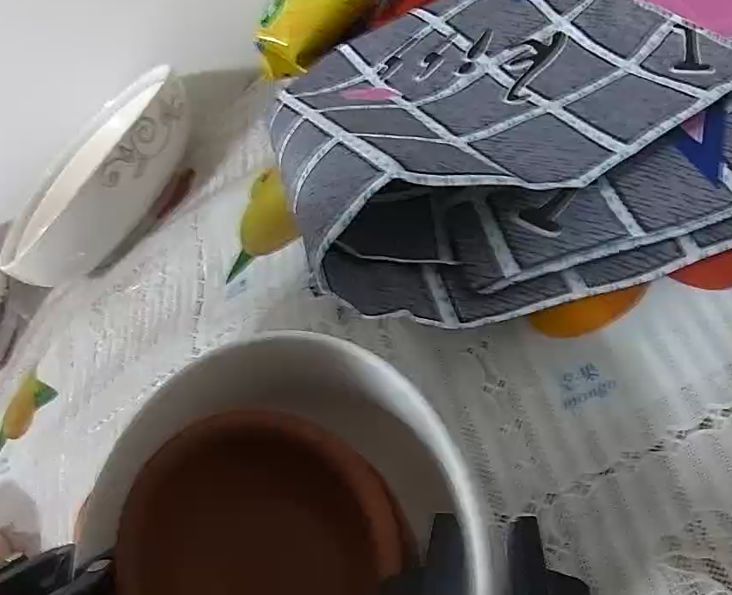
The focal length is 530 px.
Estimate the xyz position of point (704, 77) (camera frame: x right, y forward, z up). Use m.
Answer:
(0.113, 0.152, 0.086)

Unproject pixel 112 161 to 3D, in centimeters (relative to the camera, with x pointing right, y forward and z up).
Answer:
(-16.1, 30.1, 9.0)

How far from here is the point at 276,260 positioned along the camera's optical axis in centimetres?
25.4

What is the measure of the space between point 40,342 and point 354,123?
0.347 metres

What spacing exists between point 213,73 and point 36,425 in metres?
0.322

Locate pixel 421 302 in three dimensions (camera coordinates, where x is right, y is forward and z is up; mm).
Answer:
(16, 154, -1)

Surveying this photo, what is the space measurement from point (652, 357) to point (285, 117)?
0.170 metres

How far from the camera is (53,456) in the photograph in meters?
0.281

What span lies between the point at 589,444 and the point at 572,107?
120 mm

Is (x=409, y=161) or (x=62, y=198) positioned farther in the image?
(x=62, y=198)

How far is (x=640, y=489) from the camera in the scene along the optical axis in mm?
118

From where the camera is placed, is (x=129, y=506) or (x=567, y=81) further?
(x=567, y=81)

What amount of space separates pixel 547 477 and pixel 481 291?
56 mm

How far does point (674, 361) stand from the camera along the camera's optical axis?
132mm

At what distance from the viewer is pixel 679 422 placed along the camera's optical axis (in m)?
0.122

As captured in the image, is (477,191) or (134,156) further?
(134,156)

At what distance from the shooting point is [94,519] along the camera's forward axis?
13.1 centimetres

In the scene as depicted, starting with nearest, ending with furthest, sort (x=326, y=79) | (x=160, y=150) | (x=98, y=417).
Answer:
1. (x=326, y=79)
2. (x=98, y=417)
3. (x=160, y=150)

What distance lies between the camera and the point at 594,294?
0.513 ft

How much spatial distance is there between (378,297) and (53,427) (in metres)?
0.267

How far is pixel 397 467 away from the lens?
122mm

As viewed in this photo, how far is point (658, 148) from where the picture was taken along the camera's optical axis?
154 millimetres

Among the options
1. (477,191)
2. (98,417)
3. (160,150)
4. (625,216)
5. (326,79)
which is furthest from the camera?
(160,150)
